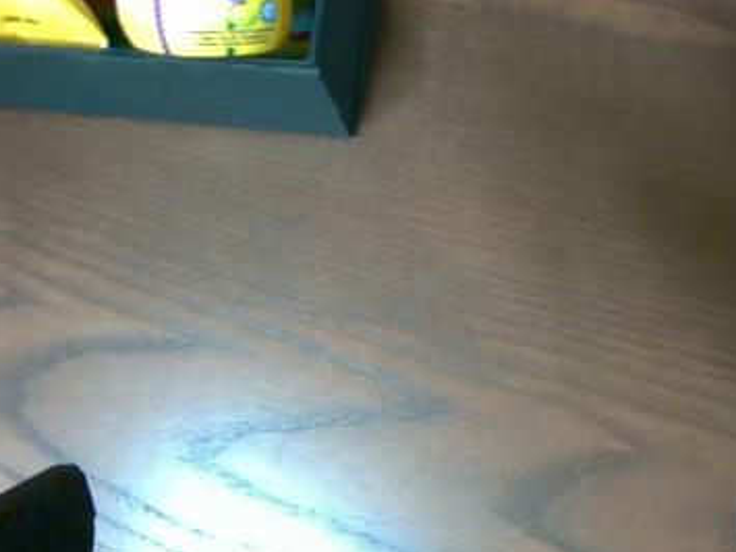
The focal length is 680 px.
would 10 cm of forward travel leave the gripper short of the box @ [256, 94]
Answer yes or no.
Yes
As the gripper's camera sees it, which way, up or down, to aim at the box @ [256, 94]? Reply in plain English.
I'd say up.
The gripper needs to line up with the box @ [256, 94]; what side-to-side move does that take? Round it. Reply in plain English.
Roughly 6 cm to the left.
